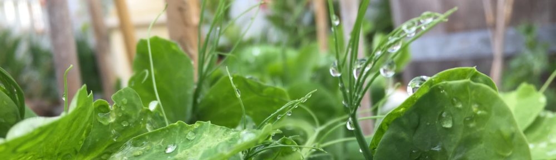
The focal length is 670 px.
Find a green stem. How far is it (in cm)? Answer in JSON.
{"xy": [152, 65], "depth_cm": 28.1}
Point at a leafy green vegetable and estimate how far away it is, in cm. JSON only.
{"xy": [424, 89], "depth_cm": 22.1}
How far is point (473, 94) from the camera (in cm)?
20.8
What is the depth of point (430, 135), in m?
0.219
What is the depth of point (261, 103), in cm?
29.4
